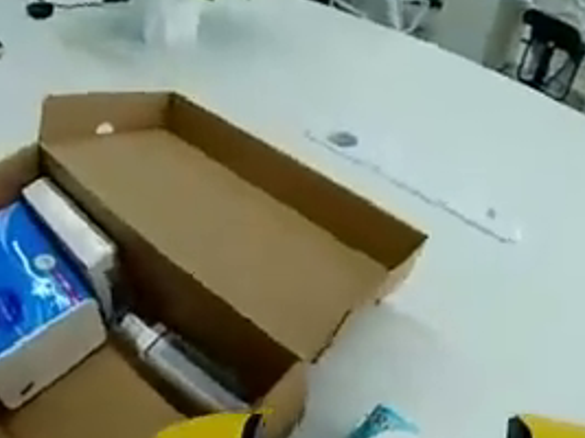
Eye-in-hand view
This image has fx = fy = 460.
Is the spot at pixel (353, 53) located more distant from the camera compared to the spot at pixel (307, 250)? True or false?
true
What's the distance from my viewpoint to the spot at pixel (53, 1)? A rough figure will do. Tell me briefly.
Approximately 99 cm.
Between the spot at pixel (353, 53) and the spot at pixel (53, 1), what's the distance? A rough figure will do. Tell me briefly.
I'd say 79 cm.
Estimate how far from the lens the spot at pixel (226, 384) is. A rough figure will do. Tell me briefly.
The spot at pixel (226, 384) sits about 28 cm away.
